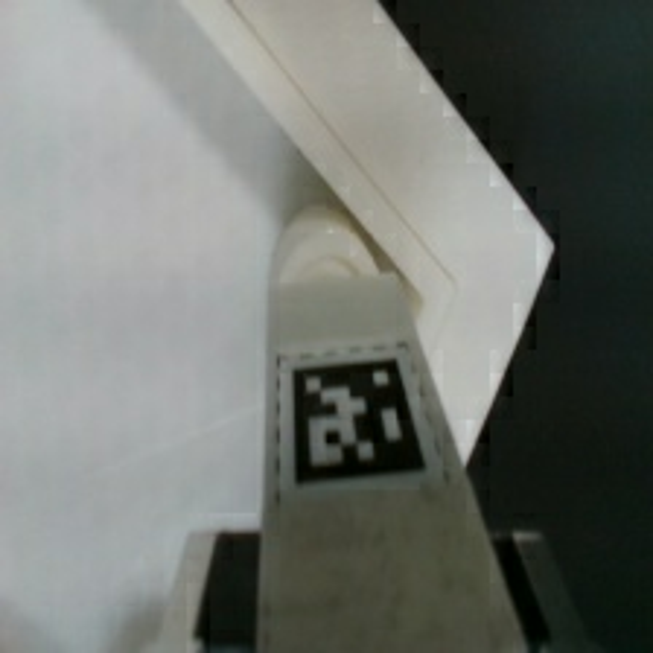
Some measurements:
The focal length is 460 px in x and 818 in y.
Comparing the point at (x=380, y=220) with the point at (x=173, y=225), the object at greater depth is the point at (x=173, y=225).
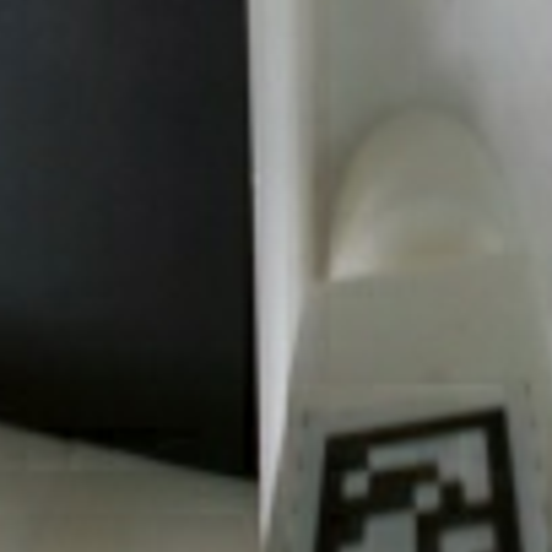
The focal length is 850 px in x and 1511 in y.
Comparing the point at (x=2, y=159) with the point at (x=446, y=224), the object at greater depth is the point at (x=2, y=159).
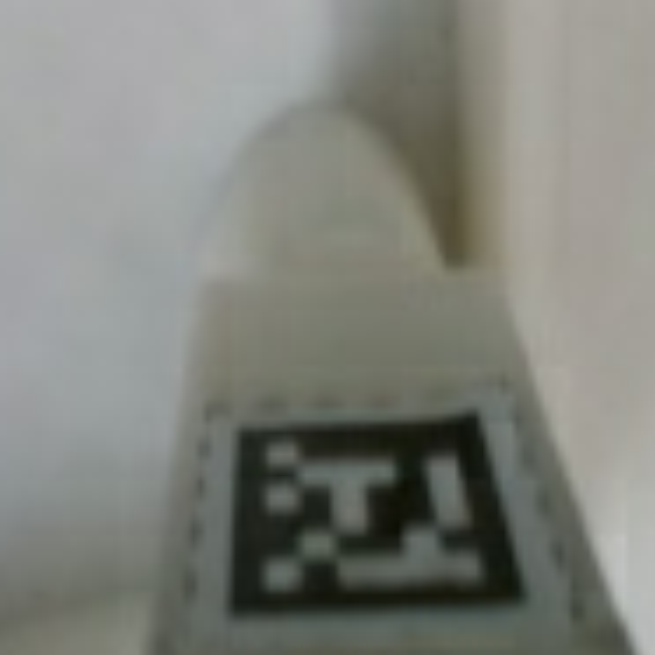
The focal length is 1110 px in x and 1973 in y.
Comparing the point at (x=566, y=17) with the point at (x=235, y=200), the object at greater depth is the point at (x=235, y=200).
